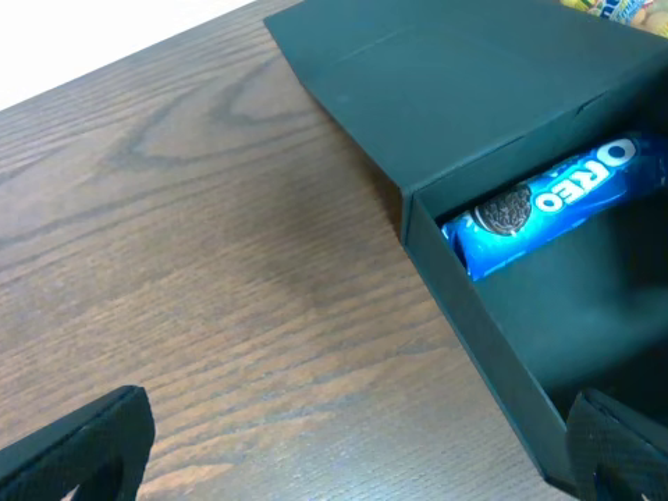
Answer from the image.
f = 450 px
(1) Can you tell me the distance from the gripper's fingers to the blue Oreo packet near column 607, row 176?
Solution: About 27.2 centimeters from the blue Oreo packet near column 607, row 176.
